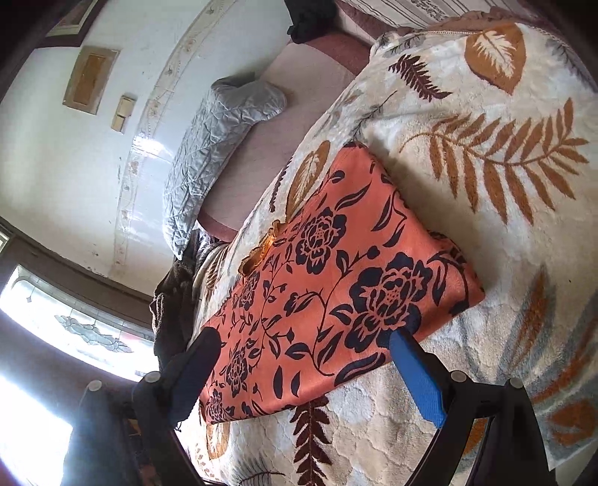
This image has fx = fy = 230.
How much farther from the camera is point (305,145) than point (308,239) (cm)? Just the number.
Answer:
22.3
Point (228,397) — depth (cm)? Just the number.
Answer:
27.9
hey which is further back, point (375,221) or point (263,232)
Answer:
point (263,232)
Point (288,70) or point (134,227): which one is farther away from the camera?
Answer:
point (134,227)
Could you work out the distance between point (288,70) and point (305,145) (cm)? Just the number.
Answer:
25.3
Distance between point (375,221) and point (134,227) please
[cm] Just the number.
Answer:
129.9
